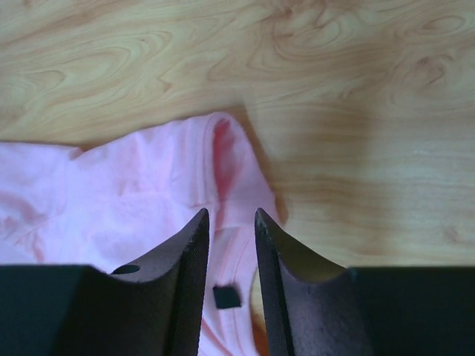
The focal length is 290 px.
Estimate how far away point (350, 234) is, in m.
0.153
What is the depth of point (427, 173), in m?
0.131
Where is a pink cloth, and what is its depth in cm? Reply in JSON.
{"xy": [76, 207], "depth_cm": 22.5}
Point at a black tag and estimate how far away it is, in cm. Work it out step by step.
Pixel: (226, 298)
Endpoints: (214, 298), (238, 295)
Apparent size = sqrt((238 - 214)^2 + (298 - 295)^2) = 24 px
Physical size: about 1.6 cm
Distance from the camera = focal length * physical size / apparent size = 290 * 1.6 / 24 = 19.3 cm
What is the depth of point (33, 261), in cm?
26.2
